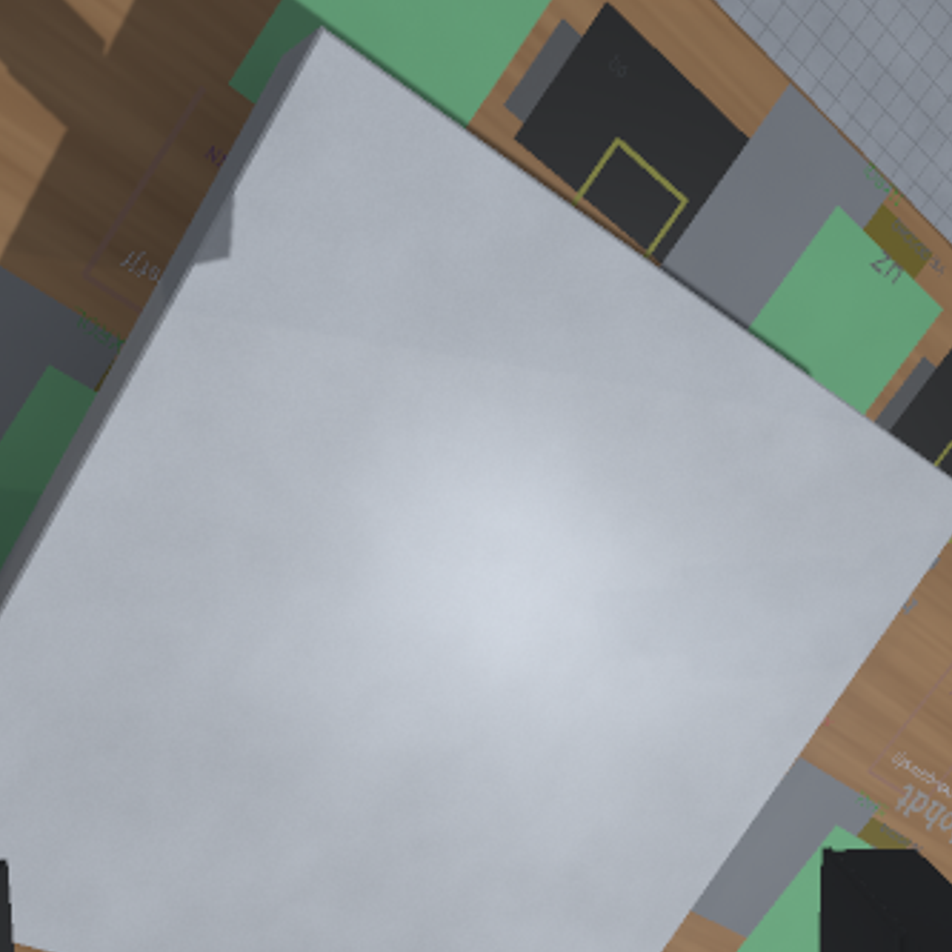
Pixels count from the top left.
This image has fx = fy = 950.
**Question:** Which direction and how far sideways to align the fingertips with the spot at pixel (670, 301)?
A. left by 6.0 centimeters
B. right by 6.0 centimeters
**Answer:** B

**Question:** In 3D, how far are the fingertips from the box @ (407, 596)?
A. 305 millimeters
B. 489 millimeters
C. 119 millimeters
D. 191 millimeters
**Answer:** C

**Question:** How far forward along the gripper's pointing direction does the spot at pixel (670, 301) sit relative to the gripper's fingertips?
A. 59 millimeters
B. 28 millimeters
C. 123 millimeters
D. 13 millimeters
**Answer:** C

